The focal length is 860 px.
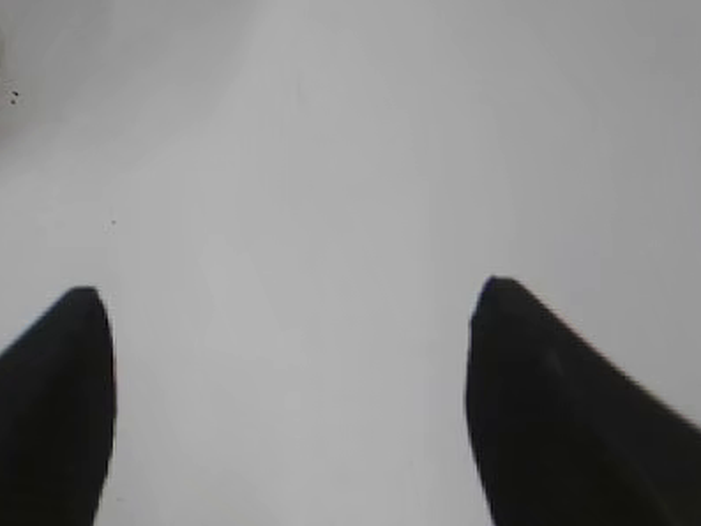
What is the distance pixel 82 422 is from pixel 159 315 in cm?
26.1

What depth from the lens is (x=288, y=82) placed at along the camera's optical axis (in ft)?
1.395

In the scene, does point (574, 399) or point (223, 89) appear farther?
point (223, 89)

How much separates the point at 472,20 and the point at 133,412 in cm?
26.2

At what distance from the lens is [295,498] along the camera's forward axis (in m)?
0.327

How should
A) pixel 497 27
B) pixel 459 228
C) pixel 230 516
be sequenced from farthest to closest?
pixel 497 27
pixel 459 228
pixel 230 516

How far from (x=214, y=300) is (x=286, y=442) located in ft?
0.220

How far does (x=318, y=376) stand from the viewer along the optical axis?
0.350 m

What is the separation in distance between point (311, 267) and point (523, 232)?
9.5 cm

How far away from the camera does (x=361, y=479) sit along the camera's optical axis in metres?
0.332

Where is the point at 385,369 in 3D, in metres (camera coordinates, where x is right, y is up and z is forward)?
(0.014, -0.042, 0.353)

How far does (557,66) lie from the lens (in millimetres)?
436

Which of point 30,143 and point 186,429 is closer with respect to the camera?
point 186,429

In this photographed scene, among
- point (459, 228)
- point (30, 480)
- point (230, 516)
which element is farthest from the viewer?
point (459, 228)

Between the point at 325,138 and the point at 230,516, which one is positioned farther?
the point at 325,138

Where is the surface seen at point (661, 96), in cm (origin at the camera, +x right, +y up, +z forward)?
(15.2, 8.2, 42.9)

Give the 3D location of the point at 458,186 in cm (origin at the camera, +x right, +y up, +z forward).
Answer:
(4.9, 3.5, 39.8)

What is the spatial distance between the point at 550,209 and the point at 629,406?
31.3 centimetres

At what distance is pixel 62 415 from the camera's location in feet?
0.315

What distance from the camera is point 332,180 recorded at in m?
0.396

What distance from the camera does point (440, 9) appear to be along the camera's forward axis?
0.453 meters

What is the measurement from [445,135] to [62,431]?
0.335 m

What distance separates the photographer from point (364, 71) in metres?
0.430
